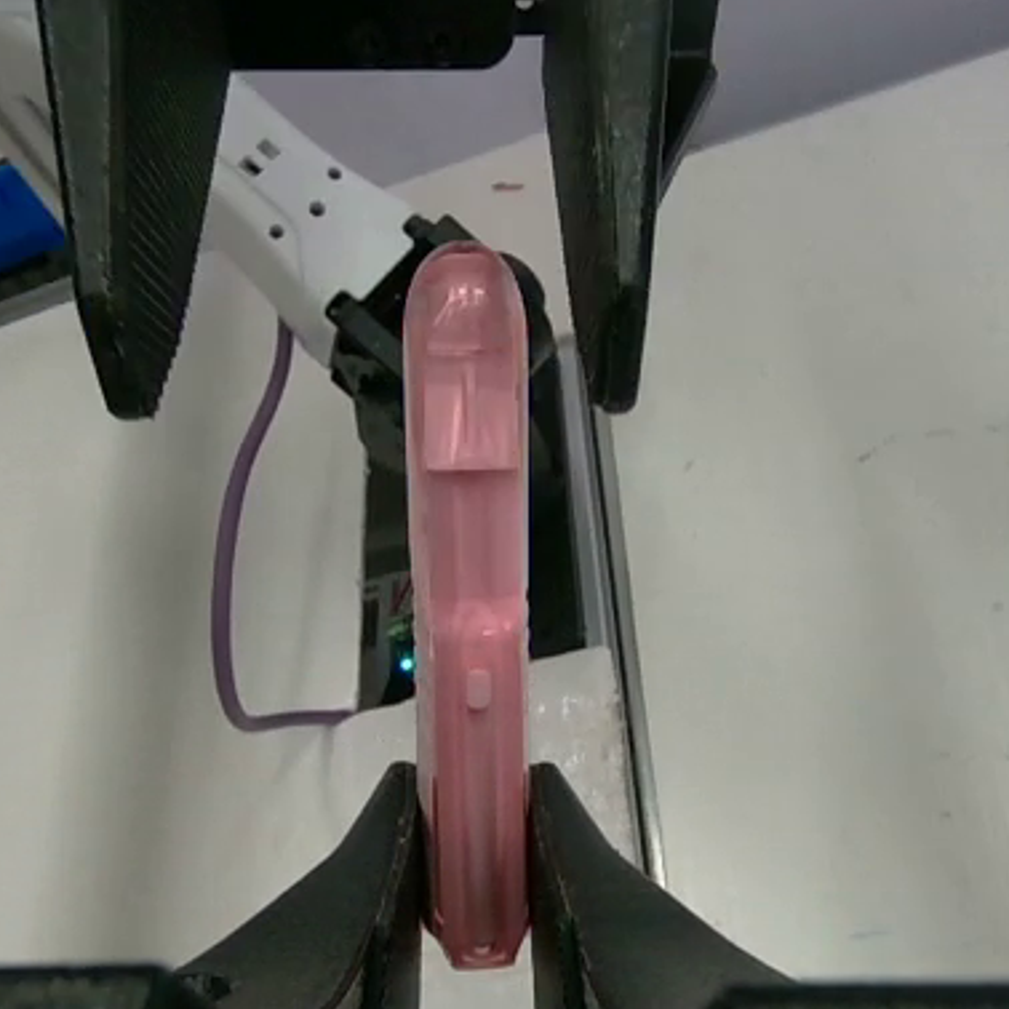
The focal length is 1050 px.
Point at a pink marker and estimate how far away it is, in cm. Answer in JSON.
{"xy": [471, 588], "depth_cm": 11.1}
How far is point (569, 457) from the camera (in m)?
0.53
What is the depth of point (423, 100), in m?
0.66
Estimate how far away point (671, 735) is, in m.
0.44
